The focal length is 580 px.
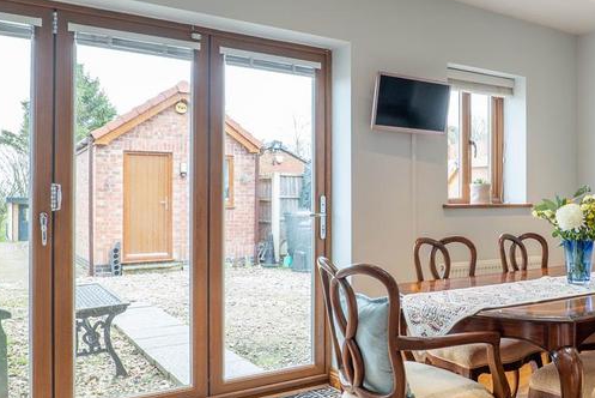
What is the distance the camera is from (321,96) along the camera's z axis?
3.81 m

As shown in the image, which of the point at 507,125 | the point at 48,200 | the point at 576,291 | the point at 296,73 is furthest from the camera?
the point at 507,125

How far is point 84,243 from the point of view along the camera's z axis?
3.19 meters

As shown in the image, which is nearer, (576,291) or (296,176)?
(576,291)

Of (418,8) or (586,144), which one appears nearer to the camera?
(418,8)

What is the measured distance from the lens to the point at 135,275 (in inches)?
130

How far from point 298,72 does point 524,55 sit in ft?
6.38

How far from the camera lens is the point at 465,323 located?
2.24m

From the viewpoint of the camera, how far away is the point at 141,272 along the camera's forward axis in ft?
10.9

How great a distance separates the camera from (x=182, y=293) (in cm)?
343

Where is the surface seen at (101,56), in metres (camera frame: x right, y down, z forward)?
(-1.00, -0.74, 3.24)

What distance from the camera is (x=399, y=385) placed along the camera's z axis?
1933 millimetres

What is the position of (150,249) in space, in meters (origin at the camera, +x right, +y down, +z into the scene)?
(-0.78, 0.28, 3.35)

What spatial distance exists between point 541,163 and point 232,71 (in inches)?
102

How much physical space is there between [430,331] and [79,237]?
1881mm

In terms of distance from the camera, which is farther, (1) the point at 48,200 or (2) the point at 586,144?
(2) the point at 586,144

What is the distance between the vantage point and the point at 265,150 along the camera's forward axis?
3.67 m

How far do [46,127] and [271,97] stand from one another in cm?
125

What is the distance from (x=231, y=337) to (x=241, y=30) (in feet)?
5.94

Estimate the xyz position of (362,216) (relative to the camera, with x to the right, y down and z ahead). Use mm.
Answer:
(427, 111, 3694)

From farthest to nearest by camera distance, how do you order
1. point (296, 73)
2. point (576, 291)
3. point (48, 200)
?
point (296, 73) > point (48, 200) > point (576, 291)

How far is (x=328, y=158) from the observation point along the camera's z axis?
3.84m

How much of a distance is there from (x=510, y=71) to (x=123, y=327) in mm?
3261
